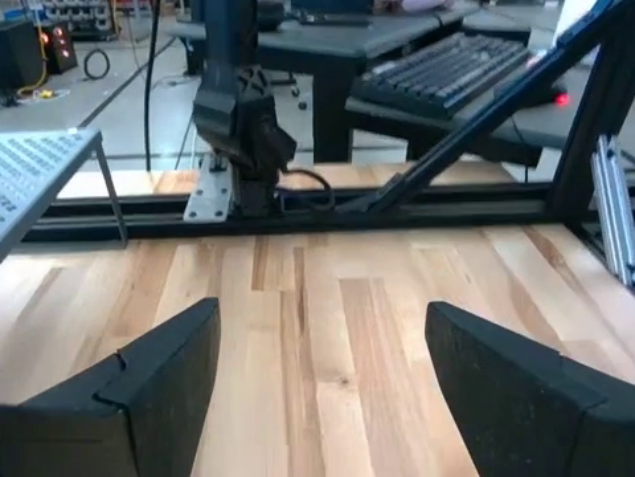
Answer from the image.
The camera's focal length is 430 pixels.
<question>Does the camera see the spot at (570, 240) from a shorter distance than the spot at (421, 375)?
A: Yes B: No</question>
<answer>B: No</answer>
<question>is the spot at (269, 440) further away than 5 inches from cam
A: Yes B: No</question>
<answer>A: Yes</answer>
<question>Kindly provide the distance between the spot at (570, 240) and the spot at (451, 215).
A: 5.1 inches B: 10.3 inches</question>
<answer>A: 5.1 inches</answer>
<question>Estimate how far from the lens the spot at (451, 215) is.
A: 13.7 inches B: 19.9 inches</question>
<answer>B: 19.9 inches</answer>
